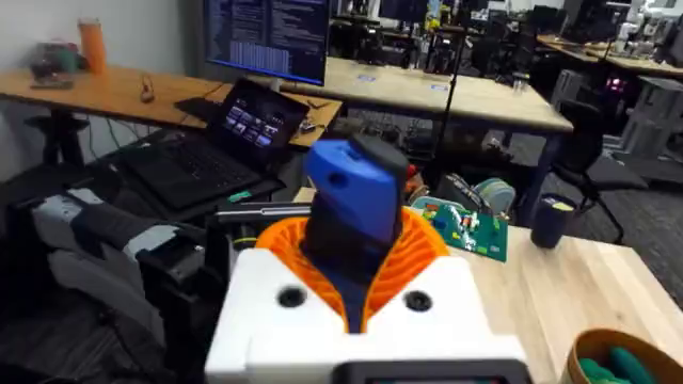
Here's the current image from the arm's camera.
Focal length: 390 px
1. What's the range from the camera to the surface at (x=106, y=110)?
Approximately 1.49 metres.
2. What distance separates the surface at (x=199, y=252) from the surface at (x=345, y=106)?
Approximately 1.84 metres.
3. how far apart the surface at (x=226, y=269) and the surface at (x=19, y=64)
Approximately 2.23 metres.
4. Check whether the distance from the camera to the surface at (x=19, y=64) exceeds 4 metres.
No.
5. Assess if the surface at (x=199, y=252) is at a larger distance from the camera than the surface at (x=574, y=92).
No.
